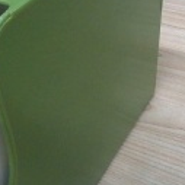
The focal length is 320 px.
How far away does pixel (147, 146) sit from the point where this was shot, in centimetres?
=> 20.9 centimetres
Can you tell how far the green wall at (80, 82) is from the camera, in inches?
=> 5.2 inches
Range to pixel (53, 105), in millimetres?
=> 117 millimetres
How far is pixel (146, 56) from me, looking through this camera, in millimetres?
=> 199 millimetres
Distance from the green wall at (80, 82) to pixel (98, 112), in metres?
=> 0.030 metres
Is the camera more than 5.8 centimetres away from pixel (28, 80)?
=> Yep
